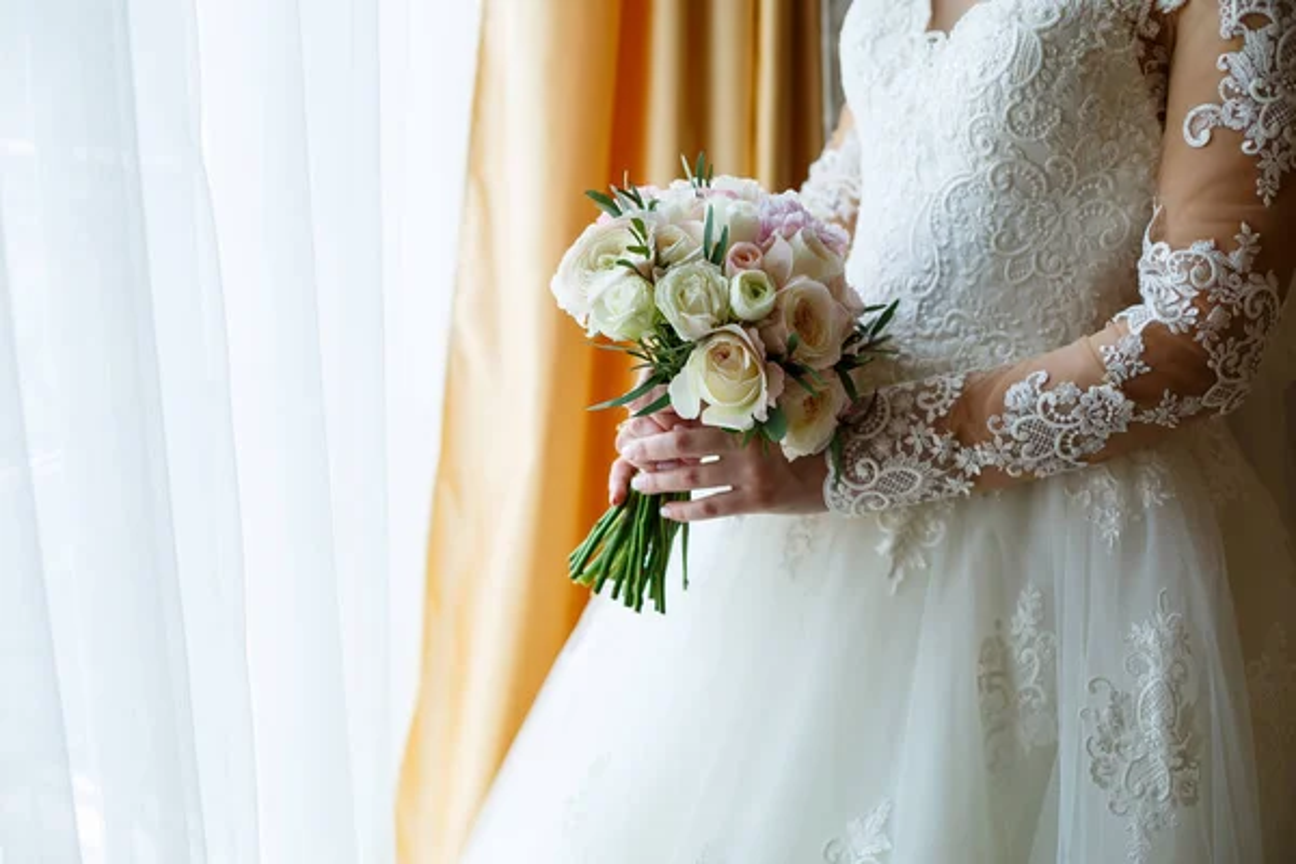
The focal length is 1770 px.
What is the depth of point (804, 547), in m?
1.49
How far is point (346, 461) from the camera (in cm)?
155.1
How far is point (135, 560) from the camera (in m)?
1.29
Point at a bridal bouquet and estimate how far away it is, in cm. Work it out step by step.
Position in the image: (713, 338)
Edge pixels: (640, 610), (752, 182)
Apparent size = √((752 - 640)² + (610 - 182)²) = 442 px
Physical size ≈ 34.0 cm
Distance = focal length × physical size / apparent size = 1770 × 34.0 / 442 = 136.2 cm
